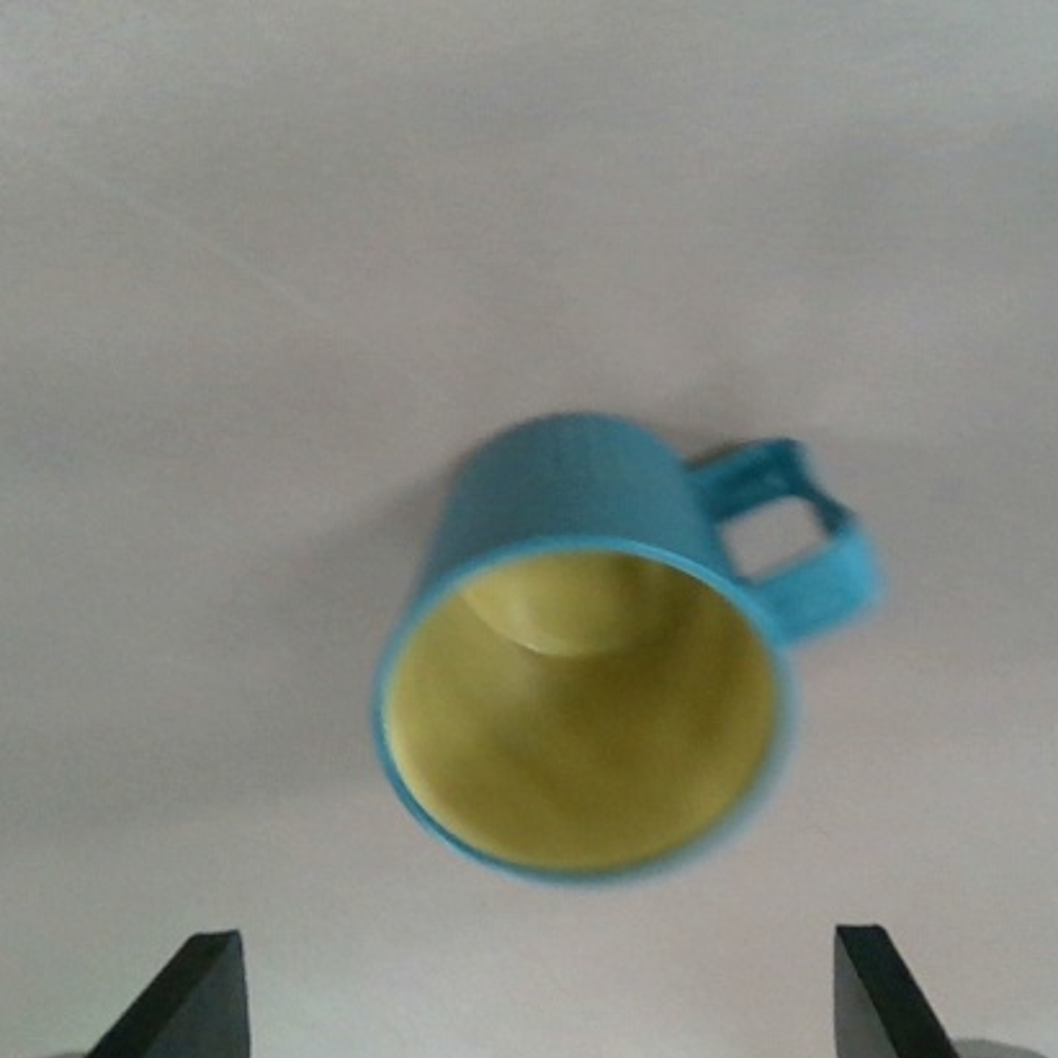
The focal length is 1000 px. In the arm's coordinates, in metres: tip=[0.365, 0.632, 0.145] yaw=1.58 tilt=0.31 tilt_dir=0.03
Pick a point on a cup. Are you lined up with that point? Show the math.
Cup: pixel (588, 683)
Spot straight below the gripper: (559, 607)
Error right in the image ≈ 0.008 m
Error up in the image ≈ -0.017 m
Image right, in the arm's axes = (cos(yaw), sin(yaw)) = (cos(1.58), sin(1.58)) = (-0.009, 1.000)
Image up, in the arm's axes = (-sin(yaw), cos(yaw)) = (-1.000, -0.009)
Move = error right * image right + error up * image up = 0.008 * (-0.009, 1.000) + (-0.017) * (-1.000, -0.009) = (0.017, 0.008) m
Target = tip + move = (0.365, 0.632) + (0.017, 0.008) = (0.382, 0.640) m
Length of the move = sqrt(0.017^2 + 0.008^2) = 0.019 m
Lined up (within 0.02 m)? 0.019 < 0.02, so yes
